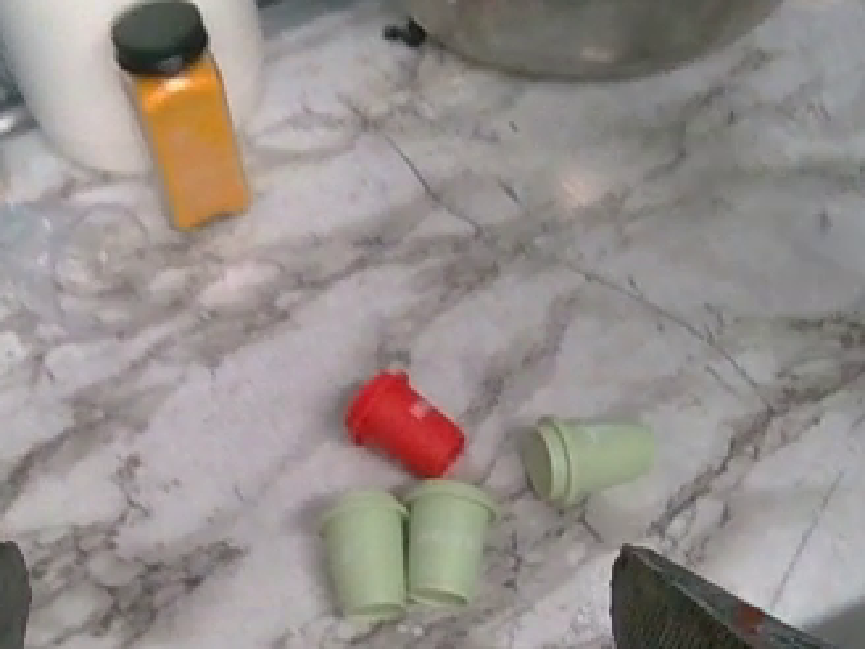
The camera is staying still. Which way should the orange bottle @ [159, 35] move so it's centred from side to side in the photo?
right

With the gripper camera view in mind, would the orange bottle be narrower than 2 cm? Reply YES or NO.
NO

